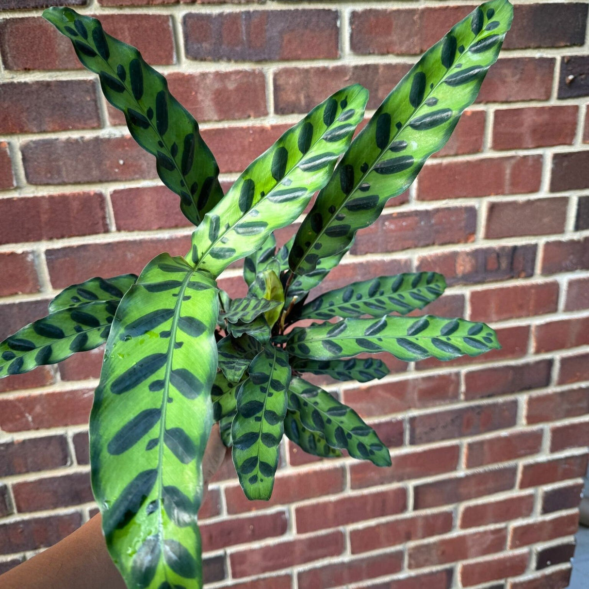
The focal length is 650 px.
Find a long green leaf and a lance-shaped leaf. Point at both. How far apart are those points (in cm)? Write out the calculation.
Long green leaf: pixel (147, 110), depth ≈ 54.6 cm
Lance-shaped leaf: pixel (394, 338), depth ≈ 58.9 cm
Difference across the image ≈ 28.7 cm
Depth difference = 58.9 - 54.6 = 4.3 cm
Distance = √(difference across the image² + depth difference²) = √(28.7² + 4.3²) = 29.0 cm
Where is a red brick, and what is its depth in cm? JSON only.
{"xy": [262, 35], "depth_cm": 80.5}
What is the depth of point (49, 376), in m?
0.887
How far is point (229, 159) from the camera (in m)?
0.845
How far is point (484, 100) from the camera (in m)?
0.879
